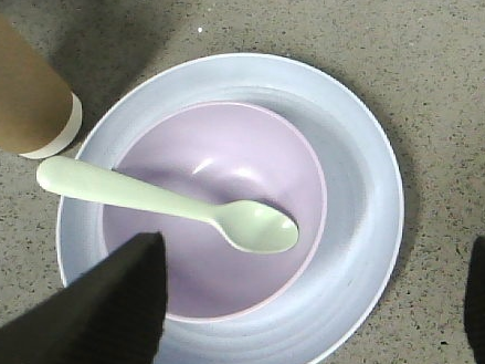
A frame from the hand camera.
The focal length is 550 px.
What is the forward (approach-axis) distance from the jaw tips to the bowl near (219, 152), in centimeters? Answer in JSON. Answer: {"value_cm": 24.6}
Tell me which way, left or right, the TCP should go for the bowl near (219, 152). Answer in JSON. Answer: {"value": "left"}
